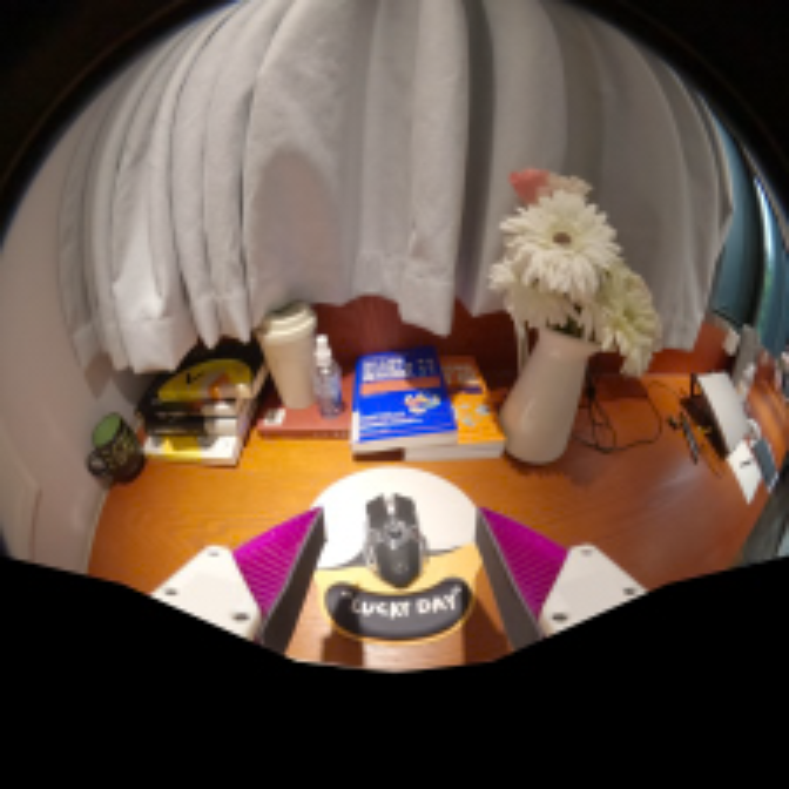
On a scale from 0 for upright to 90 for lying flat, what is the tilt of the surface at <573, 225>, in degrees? 32
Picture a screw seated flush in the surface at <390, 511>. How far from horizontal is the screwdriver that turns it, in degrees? 67
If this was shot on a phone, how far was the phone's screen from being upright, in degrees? 40
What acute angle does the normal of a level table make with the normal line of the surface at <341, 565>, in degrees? 3
